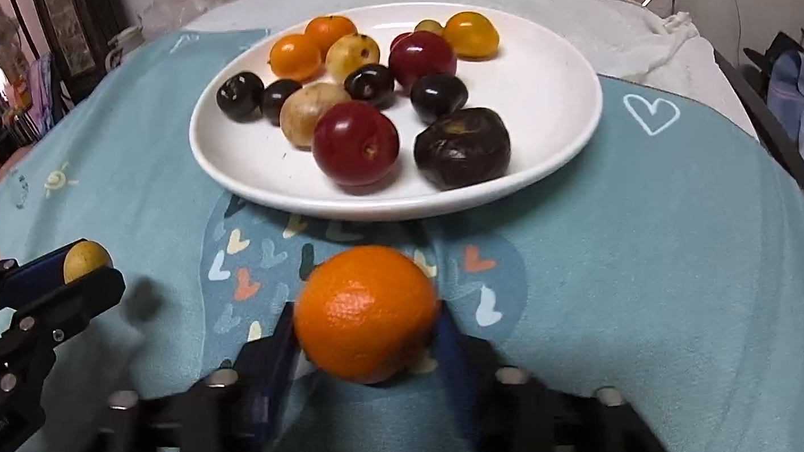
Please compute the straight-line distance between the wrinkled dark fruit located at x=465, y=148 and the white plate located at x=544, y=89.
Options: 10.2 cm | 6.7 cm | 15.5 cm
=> 10.2 cm
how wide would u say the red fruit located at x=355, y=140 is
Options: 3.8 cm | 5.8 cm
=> 3.8 cm
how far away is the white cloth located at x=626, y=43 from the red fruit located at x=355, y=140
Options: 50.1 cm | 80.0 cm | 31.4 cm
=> 31.4 cm
